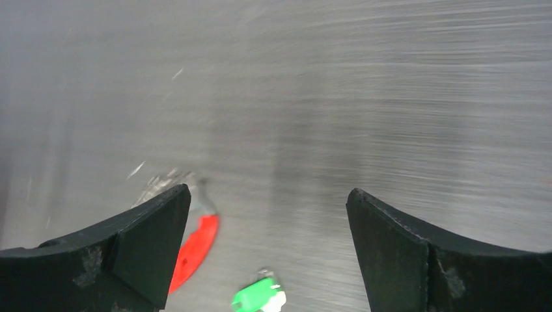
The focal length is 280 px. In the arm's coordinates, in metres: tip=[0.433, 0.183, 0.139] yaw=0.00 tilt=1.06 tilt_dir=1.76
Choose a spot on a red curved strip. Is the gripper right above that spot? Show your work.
Red curved strip: at (192, 253)
Where the gripper would land: (310, 197)
Offset right in the image ≈ -0.126 m
Offset up in the image ≈ -0.058 m
Image right, in the arm's axes = (cos(yaw), sin(yaw)) = (cos(0.00), sin(0.00)) = (1.000, 0.000)
Image up, in the arm's axes = (-sin(yaw), cos(yaw)) = (0.000, 1.000)
Move = offset right × image right + offset up × image up = -0.126 × (1.000, 0.000) + (-0.058) × (0.000, 1.000) = (-0.126, -0.058) m
Target = tip + move = (0.433, 0.183) + (-0.126, -0.058) = (0.307, 0.125) m
Length of the move = √((-0.126)² + (-0.058)²) = 0.139 m
Lined up (within 0.02 m)? 0.139 ≥ 0.02, so no
